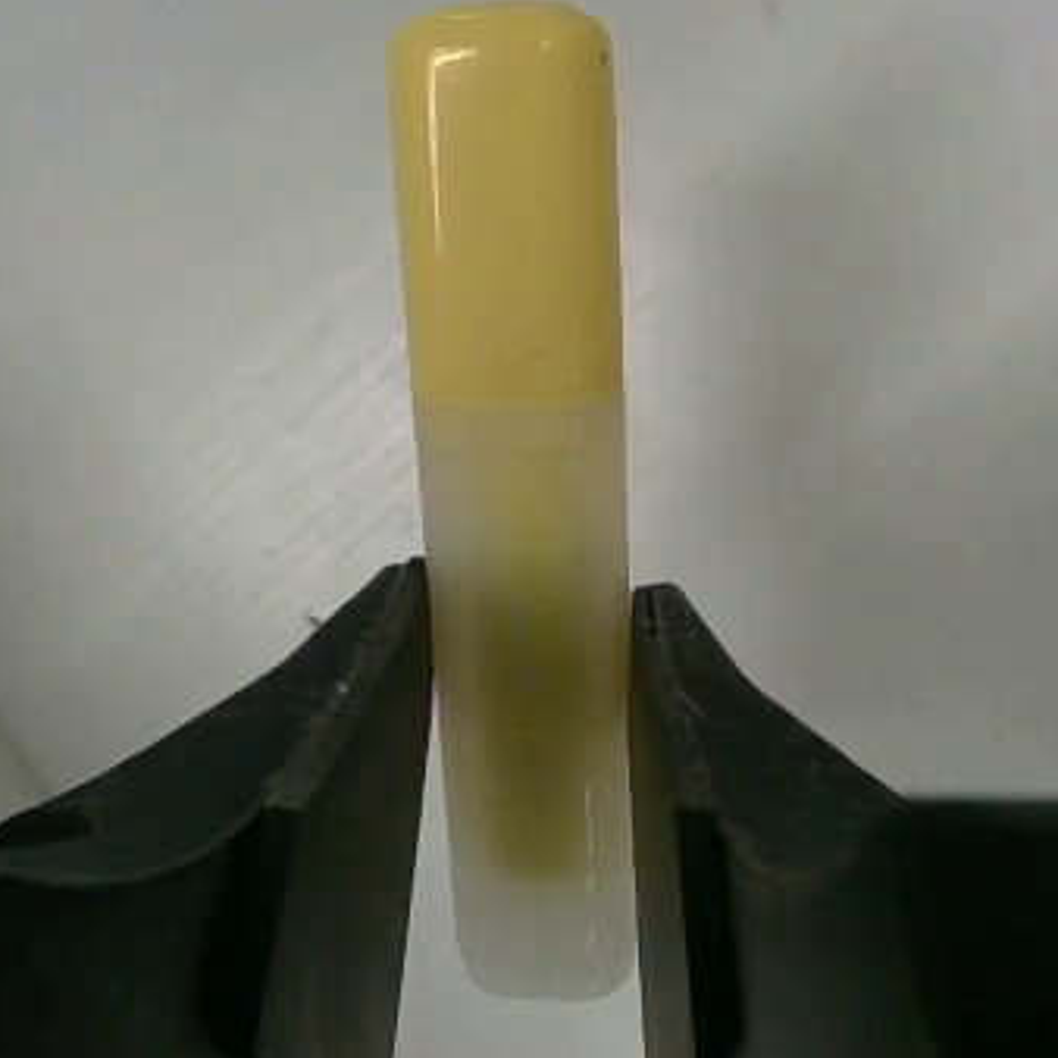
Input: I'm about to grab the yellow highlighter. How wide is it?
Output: 0.022 meters
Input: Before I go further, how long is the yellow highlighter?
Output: 0.112 meters
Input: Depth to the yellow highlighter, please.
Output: 0.117 meters
